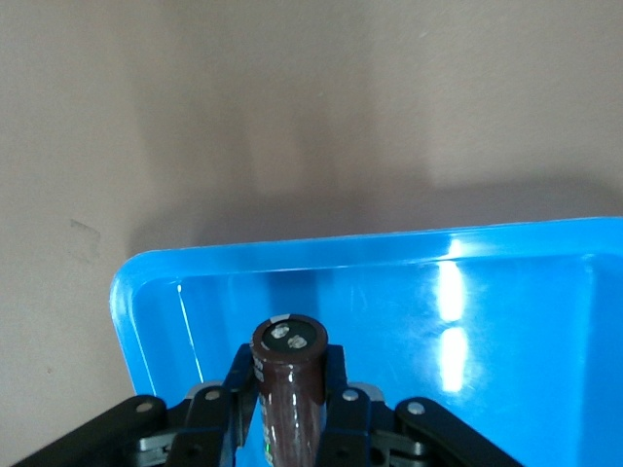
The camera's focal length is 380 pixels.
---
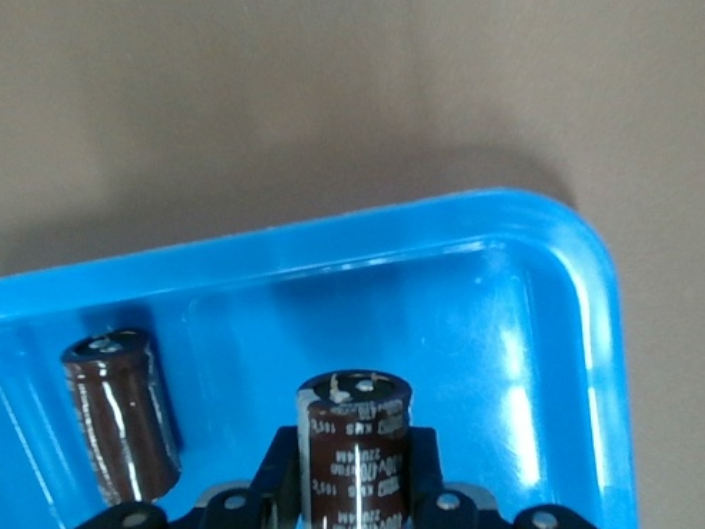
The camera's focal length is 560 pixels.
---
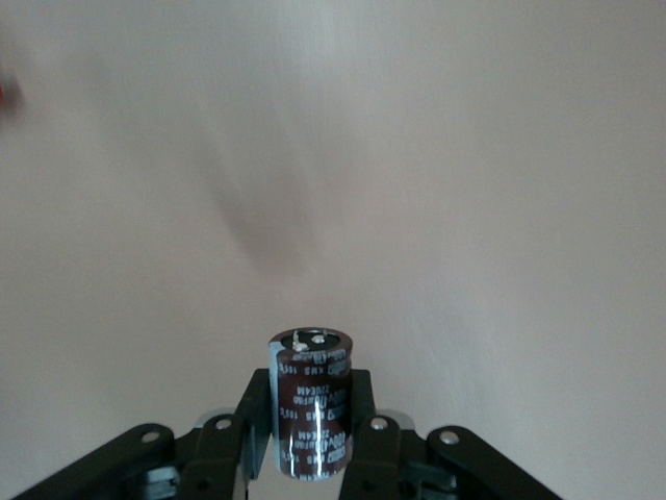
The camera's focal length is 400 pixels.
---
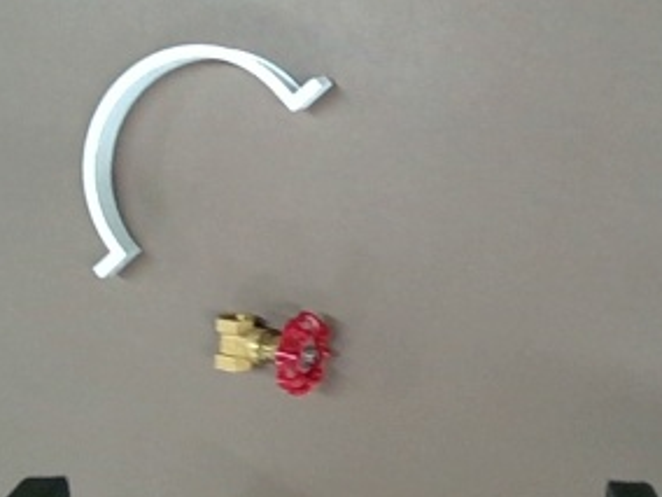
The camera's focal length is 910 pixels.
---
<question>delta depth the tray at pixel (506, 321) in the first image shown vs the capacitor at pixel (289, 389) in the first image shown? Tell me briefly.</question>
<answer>About 4.9 cm further away.</answer>
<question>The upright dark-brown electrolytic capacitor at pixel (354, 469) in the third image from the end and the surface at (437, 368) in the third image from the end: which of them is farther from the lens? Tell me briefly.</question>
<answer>Looks like the surface at (437, 368) in the third image from the end.</answer>
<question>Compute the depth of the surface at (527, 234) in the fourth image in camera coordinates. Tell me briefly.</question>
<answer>Its depth is about 55.9 cm.</answer>
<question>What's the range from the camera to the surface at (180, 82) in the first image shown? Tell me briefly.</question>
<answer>About 18.6 cm from the camera.</answer>
